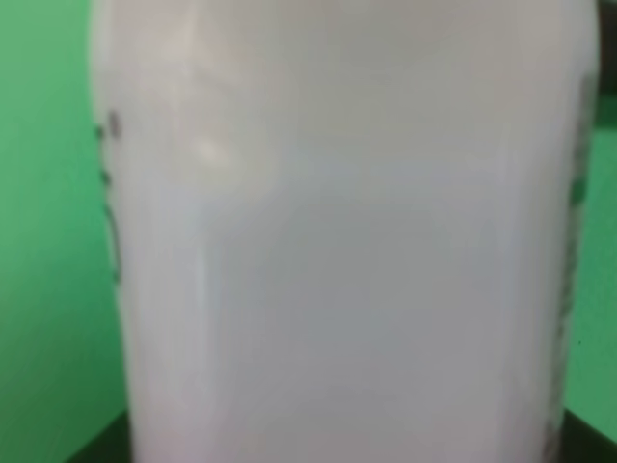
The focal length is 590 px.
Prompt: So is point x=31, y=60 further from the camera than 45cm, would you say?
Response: no

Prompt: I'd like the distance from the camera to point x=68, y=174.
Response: 31.7cm

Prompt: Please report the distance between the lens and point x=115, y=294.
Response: 29.3cm

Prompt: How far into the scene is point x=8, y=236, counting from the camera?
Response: 30.6cm

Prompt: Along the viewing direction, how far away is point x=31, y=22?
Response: 34.6cm

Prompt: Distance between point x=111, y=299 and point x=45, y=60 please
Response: 14.7cm

